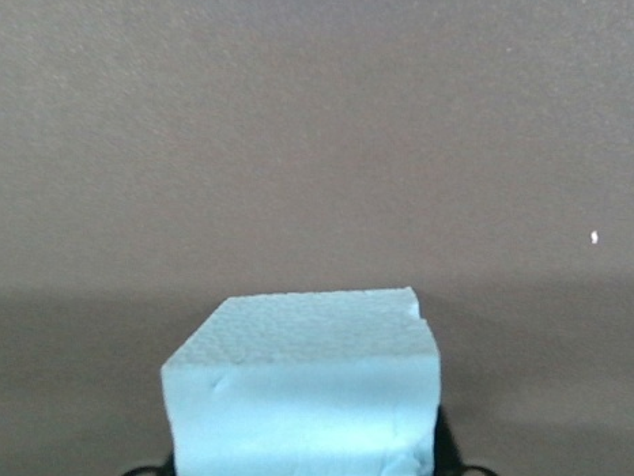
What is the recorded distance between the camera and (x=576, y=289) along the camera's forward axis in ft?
0.528

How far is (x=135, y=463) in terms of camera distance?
0.595 ft

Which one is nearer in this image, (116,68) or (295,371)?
(295,371)

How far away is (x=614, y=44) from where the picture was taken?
151mm

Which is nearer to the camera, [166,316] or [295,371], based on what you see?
[295,371]

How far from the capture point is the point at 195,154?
0.167 metres

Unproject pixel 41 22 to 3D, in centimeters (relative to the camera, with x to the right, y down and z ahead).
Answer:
(-8.4, -6.6, 16.6)

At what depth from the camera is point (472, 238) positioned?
0.162 m

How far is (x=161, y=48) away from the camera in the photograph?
16.4cm

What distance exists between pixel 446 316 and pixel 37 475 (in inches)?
5.96

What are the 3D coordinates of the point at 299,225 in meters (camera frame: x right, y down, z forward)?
(-0.005, -0.004, 0.166)

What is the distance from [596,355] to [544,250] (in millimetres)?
39

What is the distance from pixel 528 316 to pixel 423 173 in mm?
56

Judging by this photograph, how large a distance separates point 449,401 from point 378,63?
110 millimetres

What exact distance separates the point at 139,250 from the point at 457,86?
112mm

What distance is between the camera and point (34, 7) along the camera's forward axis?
6.52 inches

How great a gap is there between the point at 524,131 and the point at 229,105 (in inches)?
3.55

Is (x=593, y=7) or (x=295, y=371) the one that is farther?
(x=593, y=7)

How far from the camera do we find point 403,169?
0.161m

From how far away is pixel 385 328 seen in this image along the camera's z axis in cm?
12.9

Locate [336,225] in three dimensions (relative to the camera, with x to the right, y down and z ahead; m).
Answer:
(0.006, -0.004, 0.165)

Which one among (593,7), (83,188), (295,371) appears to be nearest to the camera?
(295,371)

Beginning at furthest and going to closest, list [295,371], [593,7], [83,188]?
[83,188], [593,7], [295,371]
